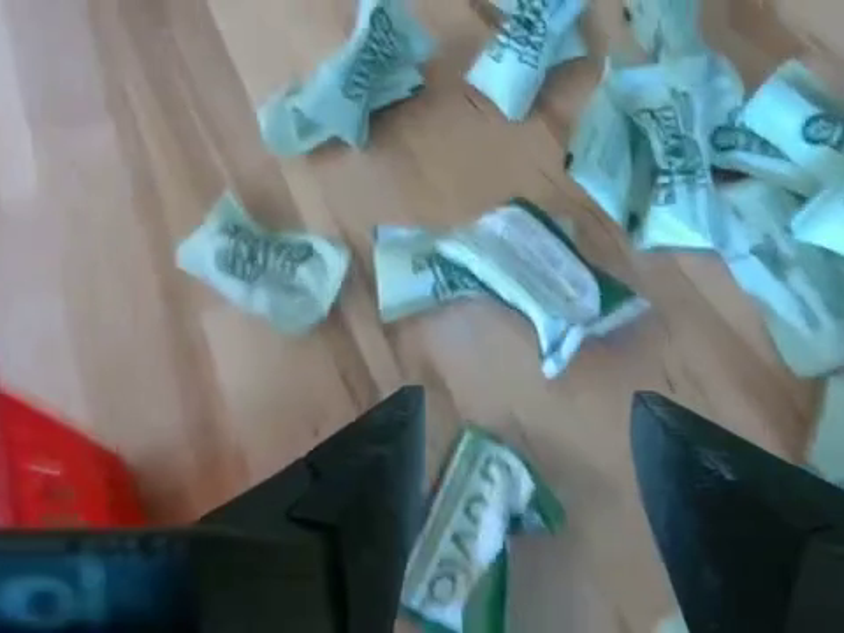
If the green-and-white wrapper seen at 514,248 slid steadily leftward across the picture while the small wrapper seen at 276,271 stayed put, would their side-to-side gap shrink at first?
Yes.
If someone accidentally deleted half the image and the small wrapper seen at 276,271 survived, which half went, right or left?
Right.
